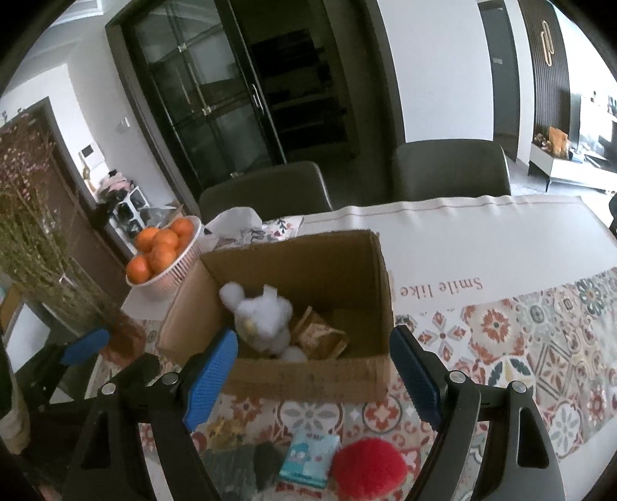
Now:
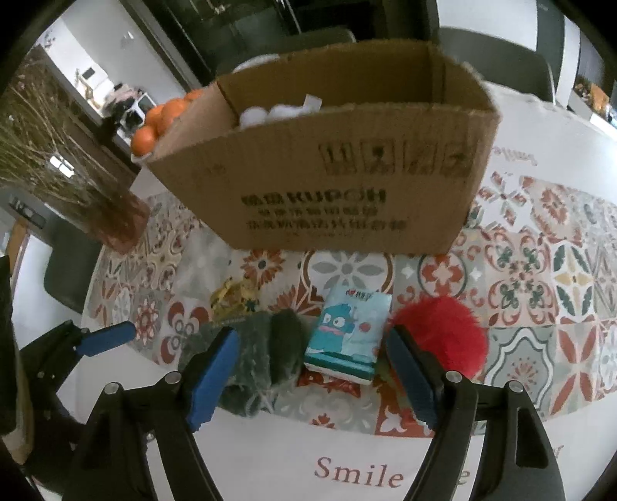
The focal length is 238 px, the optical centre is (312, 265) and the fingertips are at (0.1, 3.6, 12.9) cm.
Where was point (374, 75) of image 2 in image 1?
[325, 263]
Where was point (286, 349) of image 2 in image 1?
[266, 470]
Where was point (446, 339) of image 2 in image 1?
[369, 472]
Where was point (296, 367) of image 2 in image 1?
[274, 481]
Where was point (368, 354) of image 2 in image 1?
[321, 475]
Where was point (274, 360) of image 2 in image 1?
[259, 476]
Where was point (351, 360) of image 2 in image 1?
[310, 479]
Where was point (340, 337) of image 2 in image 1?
[302, 464]
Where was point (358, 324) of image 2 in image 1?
[314, 457]
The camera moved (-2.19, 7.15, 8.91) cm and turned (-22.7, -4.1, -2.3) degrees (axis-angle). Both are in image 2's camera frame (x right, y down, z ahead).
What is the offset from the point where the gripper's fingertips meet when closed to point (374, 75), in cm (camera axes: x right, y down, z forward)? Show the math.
Match in image 1: (325, 263)
Lens distortion: too large to triangulate
Estimated depth ≈ 16.7 cm
Right of the camera ≈ 6.0 cm
Down from the camera ≈ -18.1 cm
From the fingertips = (right, down, depth) - fingertips = (6.0, -18.1, 16.7) - (0.1, 3.6, 12.9) = (5.9, -21.7, 3.8) cm
Would closing now pinch that exact spot? no
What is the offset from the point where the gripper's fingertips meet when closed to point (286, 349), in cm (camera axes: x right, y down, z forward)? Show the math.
Match in image 1: (266, 470)
Lens distortion: too large to triangulate
Estimated depth ≈ 17.3 cm
Right of the camera ≈ -2.0 cm
Down from the camera ≈ 6.4 cm
From the fingertips = (right, down, depth) - fingertips = (-2.0, 6.4, 17.3) - (0.1, 3.6, 12.9) = (-2.1, 2.8, 4.4) cm
Would closing now pinch that exact spot? no
